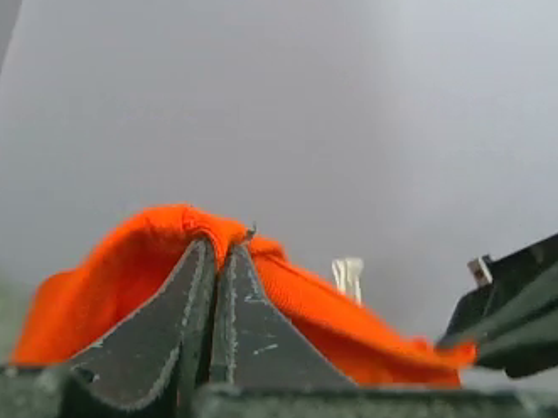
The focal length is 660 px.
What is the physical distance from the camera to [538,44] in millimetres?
726

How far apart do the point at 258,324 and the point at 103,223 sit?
34.77 inches

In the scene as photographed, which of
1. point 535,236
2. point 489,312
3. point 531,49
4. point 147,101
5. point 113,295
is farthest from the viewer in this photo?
point 147,101

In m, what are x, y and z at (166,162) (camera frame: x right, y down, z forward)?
(-0.154, -0.063, 0.888)

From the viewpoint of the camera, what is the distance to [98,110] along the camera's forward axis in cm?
89.1

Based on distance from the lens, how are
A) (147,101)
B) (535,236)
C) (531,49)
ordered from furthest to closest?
1. (147,101)
2. (535,236)
3. (531,49)

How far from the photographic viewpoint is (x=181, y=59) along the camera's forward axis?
2.748 ft

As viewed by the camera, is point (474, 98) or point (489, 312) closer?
point (489, 312)

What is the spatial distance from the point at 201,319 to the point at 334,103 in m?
0.72

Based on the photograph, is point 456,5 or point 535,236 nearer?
point 456,5

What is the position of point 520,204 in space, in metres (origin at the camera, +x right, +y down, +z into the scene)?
(0.281, -0.006, 0.783)

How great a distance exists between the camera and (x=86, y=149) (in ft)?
3.00

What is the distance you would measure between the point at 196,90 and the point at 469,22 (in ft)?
1.12

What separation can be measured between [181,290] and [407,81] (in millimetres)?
702

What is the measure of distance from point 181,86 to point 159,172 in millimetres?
124

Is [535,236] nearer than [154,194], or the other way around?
[535,236]

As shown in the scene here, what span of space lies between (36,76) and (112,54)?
0.416 feet

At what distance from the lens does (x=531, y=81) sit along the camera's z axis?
0.74m

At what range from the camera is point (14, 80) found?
2.998 feet

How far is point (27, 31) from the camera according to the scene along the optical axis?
2.901 feet

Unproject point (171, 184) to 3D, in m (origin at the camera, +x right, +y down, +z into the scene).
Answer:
(-0.148, -0.034, 0.895)

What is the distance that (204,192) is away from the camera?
885 millimetres

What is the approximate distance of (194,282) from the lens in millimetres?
115
